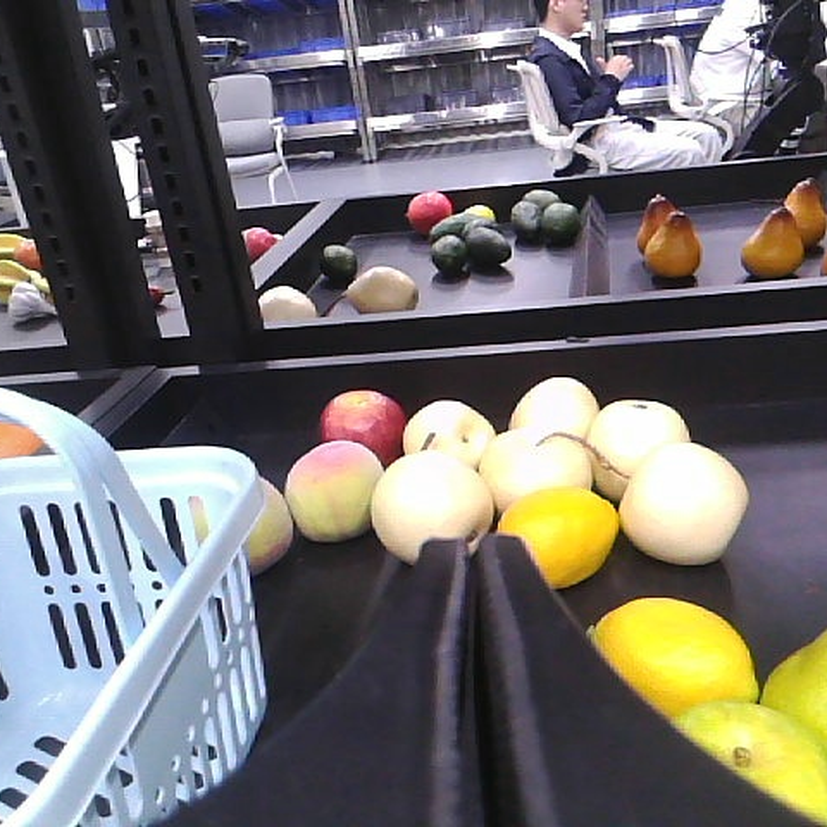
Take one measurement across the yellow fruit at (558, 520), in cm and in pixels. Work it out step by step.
True span ≈ 6.4 cm
Edge pixels: (533, 493), (600, 565)
Apparent span = √((600 - 533)² + (565 - 493)²) = 98 px
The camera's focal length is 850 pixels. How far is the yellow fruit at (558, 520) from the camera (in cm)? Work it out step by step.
Distance = focal length · true span / apparent span = 850 · 6.4 / 98 = 55.5 cm
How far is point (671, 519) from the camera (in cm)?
54.6
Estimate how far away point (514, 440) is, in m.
0.637
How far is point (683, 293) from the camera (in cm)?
87.5
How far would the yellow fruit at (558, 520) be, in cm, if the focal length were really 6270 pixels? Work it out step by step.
Distance = focal length · true span / apparent span = 6270 · 6.4 / 98 = 409.5 cm
